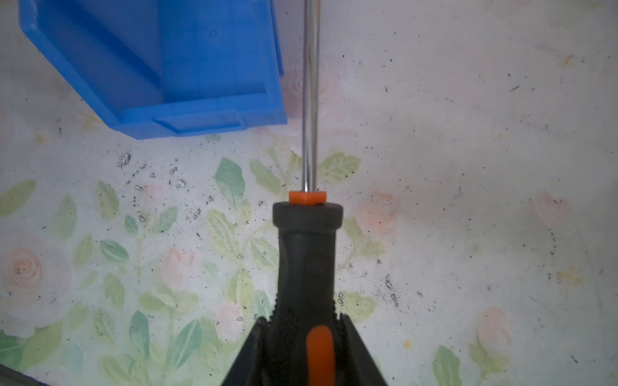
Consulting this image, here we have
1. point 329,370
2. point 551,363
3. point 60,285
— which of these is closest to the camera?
point 329,370

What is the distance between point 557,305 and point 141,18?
488 millimetres

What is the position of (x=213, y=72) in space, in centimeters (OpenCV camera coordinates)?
(-9.8, -13.2, 23.6)

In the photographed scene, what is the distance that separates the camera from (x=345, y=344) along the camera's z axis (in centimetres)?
7.0

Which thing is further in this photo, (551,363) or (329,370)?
(551,363)

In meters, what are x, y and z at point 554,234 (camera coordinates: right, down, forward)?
(0.248, 0.031, 0.213)

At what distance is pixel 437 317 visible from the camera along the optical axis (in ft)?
0.71

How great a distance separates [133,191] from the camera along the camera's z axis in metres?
0.24

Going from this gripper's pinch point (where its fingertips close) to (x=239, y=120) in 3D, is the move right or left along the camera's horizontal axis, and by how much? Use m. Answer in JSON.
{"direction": "left", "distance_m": 0.056}

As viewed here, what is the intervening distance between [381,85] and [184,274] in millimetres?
281

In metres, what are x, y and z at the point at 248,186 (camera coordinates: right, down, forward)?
(-0.059, -0.014, 0.231)

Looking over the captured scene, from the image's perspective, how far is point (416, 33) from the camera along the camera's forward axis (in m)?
0.23

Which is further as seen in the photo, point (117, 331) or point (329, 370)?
point (117, 331)

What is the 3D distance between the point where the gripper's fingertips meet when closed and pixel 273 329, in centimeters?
2.8

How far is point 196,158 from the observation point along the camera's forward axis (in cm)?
23.6

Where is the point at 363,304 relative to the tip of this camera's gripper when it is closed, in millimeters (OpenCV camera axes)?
(62, 48, 127)

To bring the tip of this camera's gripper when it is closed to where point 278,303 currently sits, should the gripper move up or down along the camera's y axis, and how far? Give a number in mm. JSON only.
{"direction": "up", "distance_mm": 19}

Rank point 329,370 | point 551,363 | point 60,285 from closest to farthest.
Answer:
point 329,370
point 551,363
point 60,285

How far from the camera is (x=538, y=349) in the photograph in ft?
0.69

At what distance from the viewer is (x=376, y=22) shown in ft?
0.76

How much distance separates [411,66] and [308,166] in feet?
0.73

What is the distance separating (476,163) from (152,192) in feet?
1.13

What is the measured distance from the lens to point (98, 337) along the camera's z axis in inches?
9.14

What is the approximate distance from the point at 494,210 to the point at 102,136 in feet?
1.40

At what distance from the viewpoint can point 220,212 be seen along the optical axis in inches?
9.10

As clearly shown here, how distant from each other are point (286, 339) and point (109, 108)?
213 millimetres
